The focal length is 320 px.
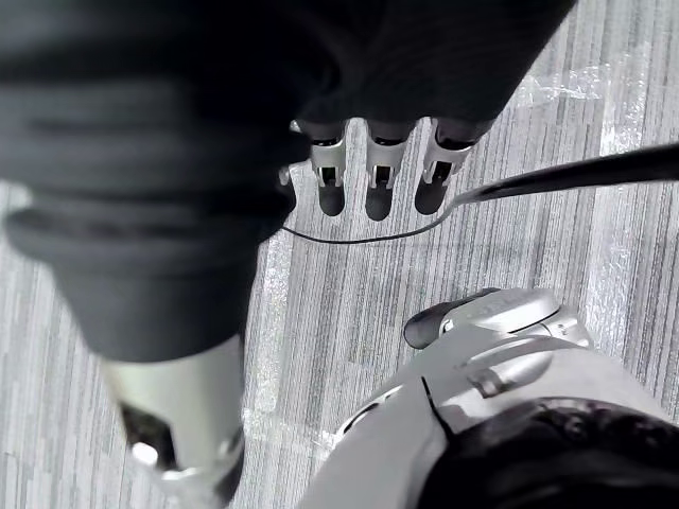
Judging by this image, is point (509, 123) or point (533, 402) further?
point (509, 123)

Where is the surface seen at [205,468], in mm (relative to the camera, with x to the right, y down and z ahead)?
(-29, 46, 73)

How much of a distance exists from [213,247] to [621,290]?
2.165 feet

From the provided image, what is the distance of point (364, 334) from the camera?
600 millimetres

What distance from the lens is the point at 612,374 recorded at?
0.488 feet

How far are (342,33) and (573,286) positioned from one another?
612mm

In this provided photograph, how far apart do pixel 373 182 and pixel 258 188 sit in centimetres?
13.0

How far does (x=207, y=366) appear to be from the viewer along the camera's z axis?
0.226 feet

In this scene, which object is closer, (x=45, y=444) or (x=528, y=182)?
(x=528, y=182)

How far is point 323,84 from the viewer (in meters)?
0.068

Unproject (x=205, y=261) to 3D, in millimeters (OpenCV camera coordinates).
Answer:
(-24, -1, 60)

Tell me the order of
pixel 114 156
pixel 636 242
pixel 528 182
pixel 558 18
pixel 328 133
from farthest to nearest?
pixel 636 242 → pixel 528 182 → pixel 328 133 → pixel 558 18 → pixel 114 156

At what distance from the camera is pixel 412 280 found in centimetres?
57.6

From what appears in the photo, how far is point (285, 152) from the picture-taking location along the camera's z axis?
6.6 centimetres

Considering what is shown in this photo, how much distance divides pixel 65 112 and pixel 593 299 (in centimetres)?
66.4

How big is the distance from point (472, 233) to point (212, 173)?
56.9cm

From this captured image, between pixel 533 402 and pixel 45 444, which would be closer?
pixel 533 402

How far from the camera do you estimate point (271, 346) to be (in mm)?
656

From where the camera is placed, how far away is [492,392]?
0.140m

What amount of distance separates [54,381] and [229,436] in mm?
1052

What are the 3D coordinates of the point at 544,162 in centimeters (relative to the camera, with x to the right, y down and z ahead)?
(35.4, -17.2, 53.0)

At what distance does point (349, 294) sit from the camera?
610 mm

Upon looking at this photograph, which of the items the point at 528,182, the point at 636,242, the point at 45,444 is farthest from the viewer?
the point at 45,444
